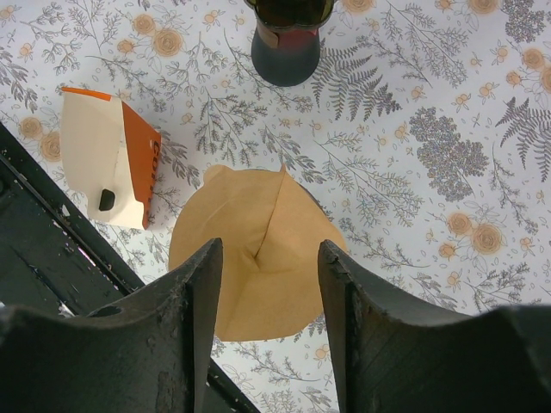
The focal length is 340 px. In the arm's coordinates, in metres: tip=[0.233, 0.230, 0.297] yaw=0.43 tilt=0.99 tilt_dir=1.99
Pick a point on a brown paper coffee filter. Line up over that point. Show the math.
Brown paper coffee filter: pixel (269, 223)
Going straight down, the gripper lands at: (267, 245)
Gap right in the picture ≈ 0.001 m
Gap up in the picture ≈ 0.016 m
Picture right, in the arm's axes = (cos(yaw), sin(yaw)) = (cos(0.43), sin(0.43)) = (0.909, 0.417)
Picture up, in the arm's axes = (-sin(yaw), cos(yaw)) = (-0.417, 0.909)
Move = gap right × picture right + gap up × picture up = 0.001 × (0.909, 0.417) + 0.016 × (-0.417, 0.909) = (-0.006, 0.015) m
Target = tip + move = (0.233, 0.230) + (-0.006, 0.015) = (0.227, 0.245) m
Distance to move = √((-0.006)² + 0.015²) = 0.016 m
Lined up before the move (within 0.02 m)? 0.016 < 0.02, so yes
